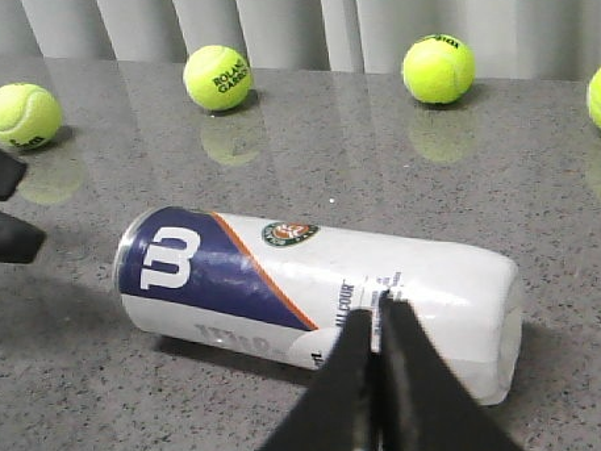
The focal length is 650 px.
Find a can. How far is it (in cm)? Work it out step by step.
Pixel: (254, 285)
Edges: (117, 252), (519, 333)
Apparent size = sqrt((519 - 117)^2 + (333 - 252)^2) = 410 px
True size: about 21.2 cm
Depth = focal length * true size / apparent size = 650 * 21.2 / 410 = 33.6 cm
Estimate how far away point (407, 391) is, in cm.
8.4
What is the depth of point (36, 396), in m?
0.352
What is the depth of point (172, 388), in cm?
34.6
